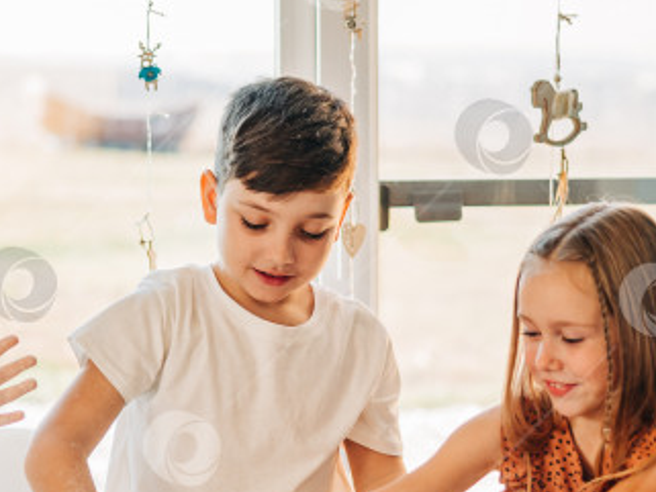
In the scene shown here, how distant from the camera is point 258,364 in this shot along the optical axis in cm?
180

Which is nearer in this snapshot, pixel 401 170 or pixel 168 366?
pixel 168 366

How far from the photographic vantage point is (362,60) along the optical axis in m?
2.17

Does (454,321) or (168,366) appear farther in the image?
(454,321)

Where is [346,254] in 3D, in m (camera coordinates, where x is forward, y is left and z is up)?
(2.17, -0.03, -0.01)

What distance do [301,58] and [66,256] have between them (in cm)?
50

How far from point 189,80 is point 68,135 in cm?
21

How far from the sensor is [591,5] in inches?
85.9

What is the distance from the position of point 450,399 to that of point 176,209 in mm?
578

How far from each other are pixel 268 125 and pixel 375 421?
1.48 feet

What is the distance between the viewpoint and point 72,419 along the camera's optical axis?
66.1 inches

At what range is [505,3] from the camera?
7.15 ft

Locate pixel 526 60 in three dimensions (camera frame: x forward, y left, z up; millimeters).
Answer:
(2178, -315, 295)

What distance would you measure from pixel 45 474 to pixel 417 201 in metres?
0.84

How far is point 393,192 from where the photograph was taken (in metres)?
2.21

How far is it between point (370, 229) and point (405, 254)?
8cm

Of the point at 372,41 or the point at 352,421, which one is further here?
the point at 372,41

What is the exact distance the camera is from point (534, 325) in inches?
62.7

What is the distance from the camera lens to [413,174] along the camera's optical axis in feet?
7.28

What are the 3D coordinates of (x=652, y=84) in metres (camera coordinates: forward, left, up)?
(2.23, -0.53, 0.26)

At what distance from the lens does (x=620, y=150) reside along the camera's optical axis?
224cm
